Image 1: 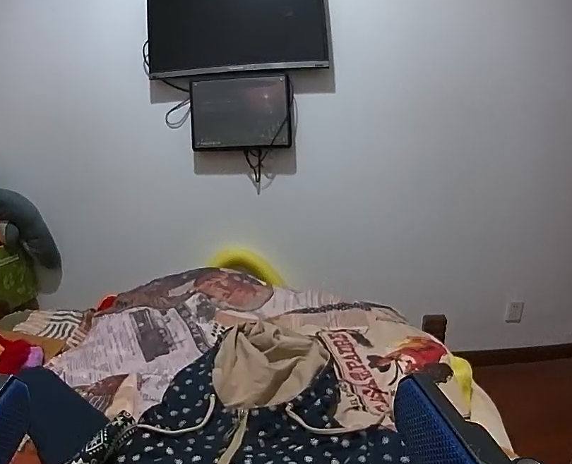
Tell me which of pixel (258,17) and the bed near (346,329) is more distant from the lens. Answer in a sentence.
Pixel (258,17) is more distant.
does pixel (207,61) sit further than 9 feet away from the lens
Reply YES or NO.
NO
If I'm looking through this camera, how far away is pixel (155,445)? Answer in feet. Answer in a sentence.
I'd estimate 1.7 feet.
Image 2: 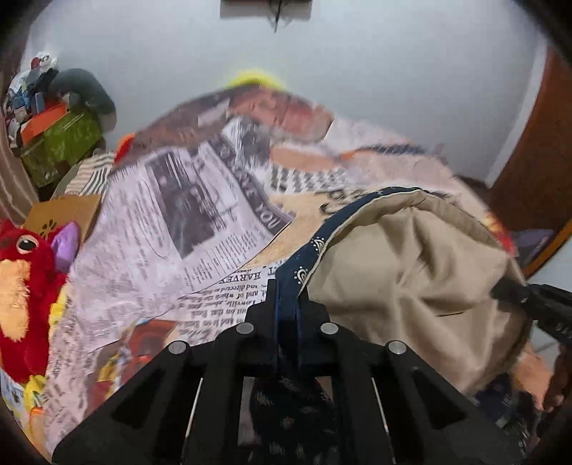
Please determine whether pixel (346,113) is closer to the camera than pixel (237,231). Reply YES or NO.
NO
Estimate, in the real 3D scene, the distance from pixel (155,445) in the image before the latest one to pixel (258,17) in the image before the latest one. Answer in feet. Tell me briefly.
About 5.2 feet apart.
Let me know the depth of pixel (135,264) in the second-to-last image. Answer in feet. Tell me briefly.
Looks like 6.1 feet.
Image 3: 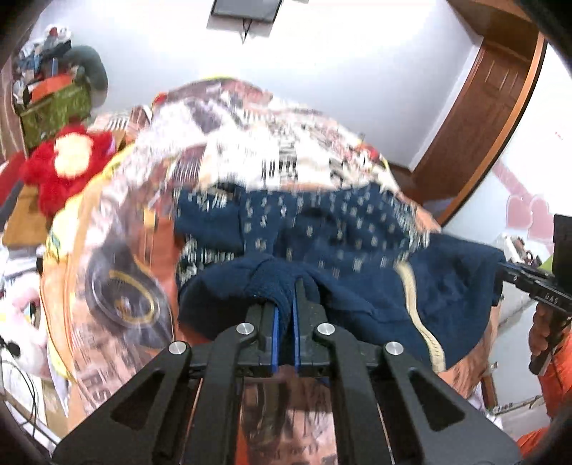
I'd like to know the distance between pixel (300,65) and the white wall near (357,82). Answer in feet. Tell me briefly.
~1.6 feet
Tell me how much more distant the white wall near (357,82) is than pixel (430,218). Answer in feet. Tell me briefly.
Approximately 3.0 feet.
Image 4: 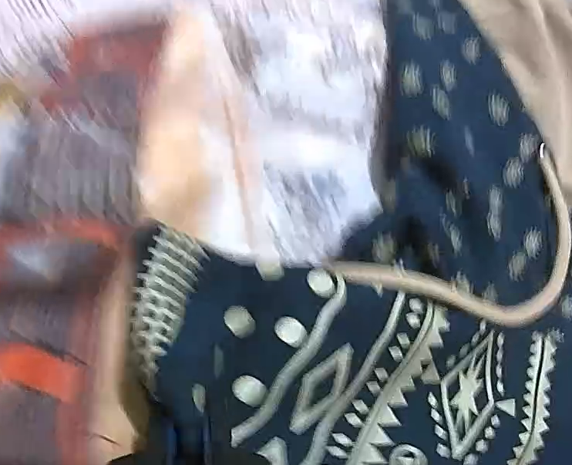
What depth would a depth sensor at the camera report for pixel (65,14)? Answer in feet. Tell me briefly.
Maybe 0.8 feet.
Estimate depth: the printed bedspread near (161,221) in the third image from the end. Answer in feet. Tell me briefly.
Depth: 0.8 feet.
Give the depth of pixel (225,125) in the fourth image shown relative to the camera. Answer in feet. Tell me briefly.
Looks like 0.6 feet.
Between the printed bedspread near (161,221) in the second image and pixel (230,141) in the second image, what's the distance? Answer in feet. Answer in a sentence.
They're about 0.5 feet apart.
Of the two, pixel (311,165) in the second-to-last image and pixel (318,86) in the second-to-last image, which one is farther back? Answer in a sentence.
The farther one is pixel (318,86) in the second-to-last image.
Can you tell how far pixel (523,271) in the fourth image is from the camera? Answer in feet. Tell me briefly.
Maybe 0.6 feet.
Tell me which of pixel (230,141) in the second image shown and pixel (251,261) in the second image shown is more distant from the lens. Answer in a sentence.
I think pixel (230,141) in the second image shown.
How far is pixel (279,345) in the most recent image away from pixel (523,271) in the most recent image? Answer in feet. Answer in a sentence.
The distance is about 0.4 feet.
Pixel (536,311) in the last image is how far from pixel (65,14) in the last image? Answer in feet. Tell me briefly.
Straight line: 1.0 feet.
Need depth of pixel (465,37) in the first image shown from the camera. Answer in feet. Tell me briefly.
Depth: 5.4 feet.
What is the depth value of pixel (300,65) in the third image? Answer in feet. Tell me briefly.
Depth: 4.1 feet.
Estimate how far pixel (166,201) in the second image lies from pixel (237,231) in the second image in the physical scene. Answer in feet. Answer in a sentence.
My estimate is 0.4 feet.
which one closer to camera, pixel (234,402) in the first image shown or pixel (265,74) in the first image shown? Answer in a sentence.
Pixel (234,402) in the first image shown is closer to the camera.
